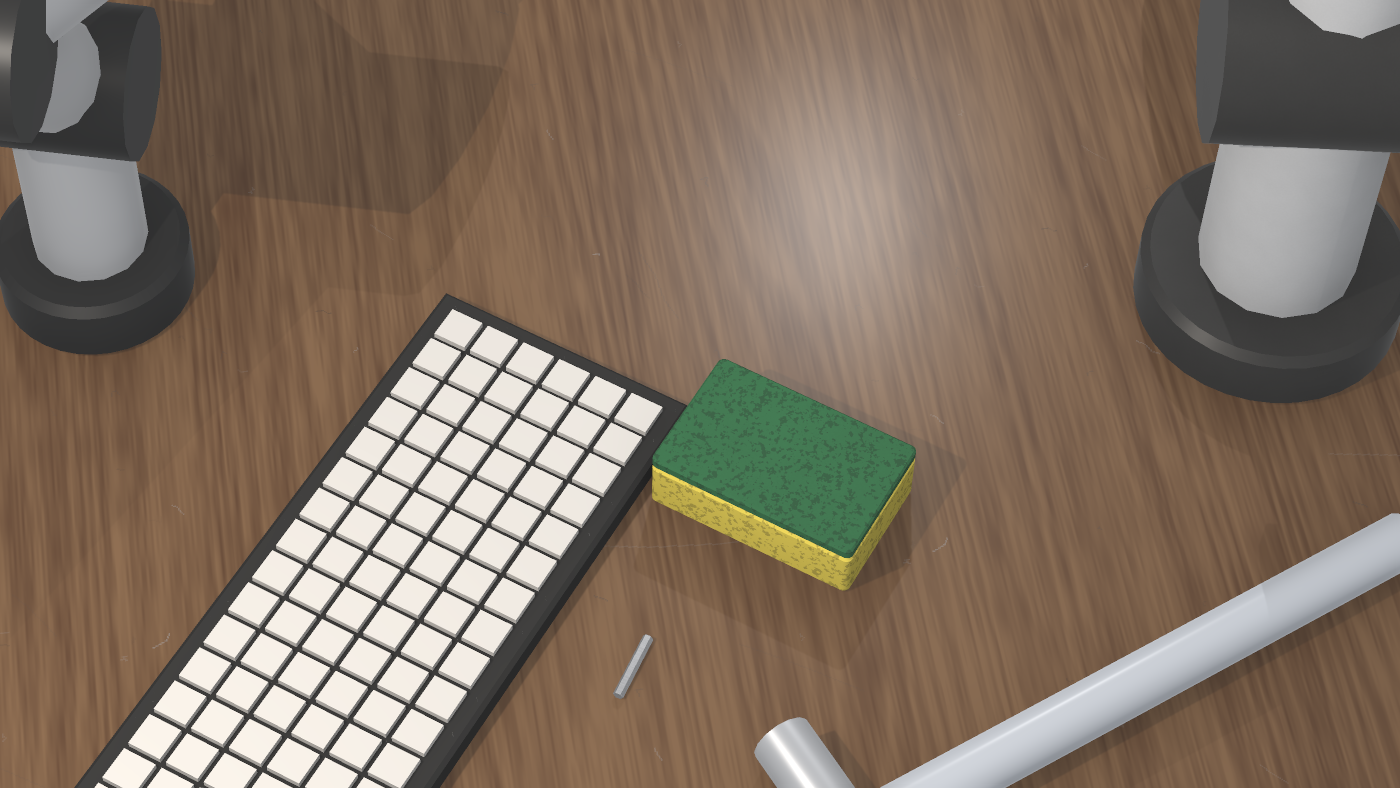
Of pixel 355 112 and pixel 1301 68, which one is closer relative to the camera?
pixel 1301 68

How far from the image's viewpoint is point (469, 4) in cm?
172.2

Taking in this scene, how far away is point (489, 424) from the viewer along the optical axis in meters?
1.554

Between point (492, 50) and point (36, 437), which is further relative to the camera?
point (492, 50)

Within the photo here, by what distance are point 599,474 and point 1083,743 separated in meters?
0.247

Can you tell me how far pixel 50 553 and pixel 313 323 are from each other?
0.168 meters

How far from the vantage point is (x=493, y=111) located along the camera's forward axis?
5.518 ft

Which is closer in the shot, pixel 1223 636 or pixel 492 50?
pixel 1223 636

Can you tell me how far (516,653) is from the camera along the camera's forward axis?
4.884 feet

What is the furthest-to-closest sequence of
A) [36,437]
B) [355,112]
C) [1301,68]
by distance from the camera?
[355,112]
[36,437]
[1301,68]

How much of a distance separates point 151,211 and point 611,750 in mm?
342

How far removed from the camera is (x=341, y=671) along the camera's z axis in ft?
4.860

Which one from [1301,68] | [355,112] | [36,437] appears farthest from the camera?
[355,112]

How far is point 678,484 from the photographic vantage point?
5.017 feet

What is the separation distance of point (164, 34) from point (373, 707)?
411 mm

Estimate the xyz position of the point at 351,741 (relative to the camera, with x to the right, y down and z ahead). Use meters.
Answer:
(-0.147, 0.147, 1.458)

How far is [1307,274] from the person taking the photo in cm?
155.2

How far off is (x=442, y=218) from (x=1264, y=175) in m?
0.394

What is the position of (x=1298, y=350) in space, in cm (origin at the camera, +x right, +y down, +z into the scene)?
(27.2, -2.0, 156.6)

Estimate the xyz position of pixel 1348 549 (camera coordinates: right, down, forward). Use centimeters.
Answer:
(28.5, 6.8, 151.5)

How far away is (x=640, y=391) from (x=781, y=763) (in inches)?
8.12

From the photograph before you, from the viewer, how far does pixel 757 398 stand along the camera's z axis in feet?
5.070

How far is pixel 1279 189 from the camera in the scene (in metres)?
1.506
